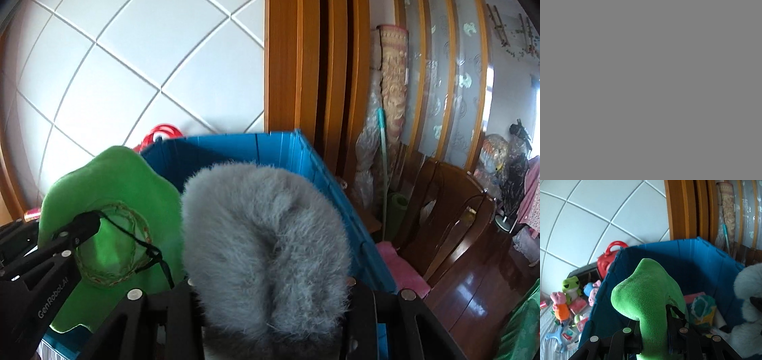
The estimated distance from the open blue bin at pixel [693, 259] to the frog plush at pixel [570, 287] is 29 inches.
The distance from the camera to the red case at pixel [608, 261] comes out to 25 inches.
Seen from the camera, of the open blue bin at pixel [693, 259] and the green plush toy at pixel [647, 299] the further one is the open blue bin.
The point at [642, 213] sits 29 inches from the camera.
The distance of the green plush toy at pixel [647, 299] from the point at [693, 231] is about 33 inches.
The depth of the frog plush at pixel [570, 287] is 21 inches.
